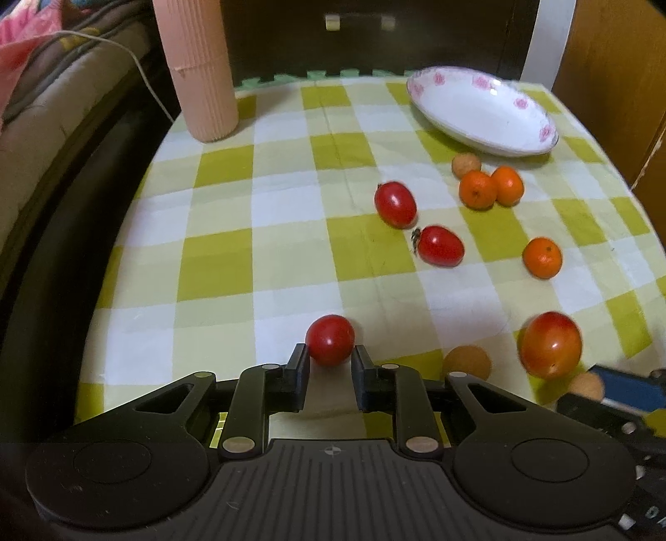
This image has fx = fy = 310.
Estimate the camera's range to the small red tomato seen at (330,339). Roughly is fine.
Depth: 0.15 m.
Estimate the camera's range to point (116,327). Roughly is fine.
Depth: 0.18 m.
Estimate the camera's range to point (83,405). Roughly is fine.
Depth: 0.15 m.
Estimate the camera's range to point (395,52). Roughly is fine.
Depth: 0.35 m.
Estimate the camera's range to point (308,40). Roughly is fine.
Depth: 0.33 m.
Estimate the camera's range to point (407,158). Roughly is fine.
Depth: 0.27 m.
